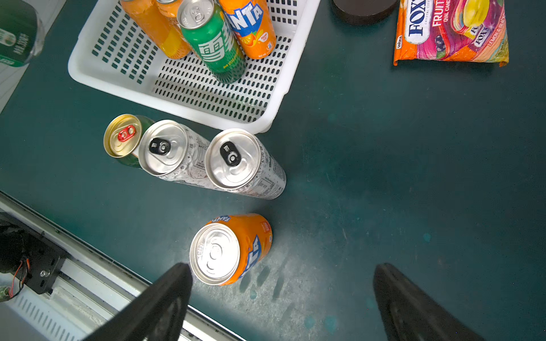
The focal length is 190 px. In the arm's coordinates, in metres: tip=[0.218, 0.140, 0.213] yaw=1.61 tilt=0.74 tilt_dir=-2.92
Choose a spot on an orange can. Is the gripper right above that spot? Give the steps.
Orange can: at (232, 243)
Going straight down, the gripper lands at: (300, 240)
Offset right in the image ≈ -0.062 m
Offset up in the image ≈ 0.005 m
Image right, in the arm's axes = (cos(yaw), sin(yaw)) = (cos(1.61), sin(1.61)) = (-0.039, 0.999)
Image up, in the arm's axes = (-sin(yaw), cos(yaw)) = (-0.999, -0.039)
Move = offset right · image right + offset up · image up = -0.062 · (-0.039, 0.999) + 0.005 · (-0.999, -0.039) = (-0.003, -0.062) m
Target = tip + move = (0.218, 0.140) + (-0.003, -0.062) = (0.215, 0.078) m
Distance to move = √((-0.003)² + (-0.062)²) = 0.062 m
Lined up (within 0.02 m)? 0.062 ≥ 0.02, so no
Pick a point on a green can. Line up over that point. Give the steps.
Green can: at (207, 33)
Going straight down, the gripper lands at: (300, 240)
Offset right in the image ≈ -0.114 m
Offset up in the image ≈ 0.256 m
Image right, in the arm's axes = (cos(yaw), sin(yaw)) = (cos(1.61), sin(1.61)) = (-0.039, 0.999)
Image up, in the arm's axes = (-sin(yaw), cos(yaw)) = (-0.999, -0.039)
Move = offset right · image right + offset up · image up = -0.114 · (-0.039, 0.999) + 0.256 · (-0.999, -0.039) = (-0.251, -0.124) m
Target = tip + move = (0.218, 0.140) + (-0.251, -0.124) = (-0.033, 0.016) m
Distance to move = √((-0.251)² + (-0.124)²) = 0.280 m
Lined up to begin with (within 0.02 m)? 0.280 ≥ 0.02, so no
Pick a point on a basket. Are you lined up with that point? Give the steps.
Basket: at (116, 62)
Going straight down, the gripper lands at: (300, 240)
Offset right in the image ≈ -0.315 m
Offset up in the image ≈ 0.280 m
Image right, in the arm's axes = (cos(yaw), sin(yaw)) = (cos(1.61), sin(1.61)) = (-0.039, 0.999)
Image up, in the arm's axes = (-sin(yaw), cos(yaw)) = (-0.999, -0.039)
Move = offset right · image right + offset up · image up = -0.315 · (-0.039, 0.999) + 0.280 · (-0.999, -0.039) = (-0.267, -0.326) m
Target = tip + move = (0.218, 0.140) + (-0.267, -0.326) = (-0.049, -0.186) m
Distance to move = √((-0.267)² + (-0.326)²) = 0.421 m
Lined up (within 0.02 m)? 0.421 ≥ 0.02, so no
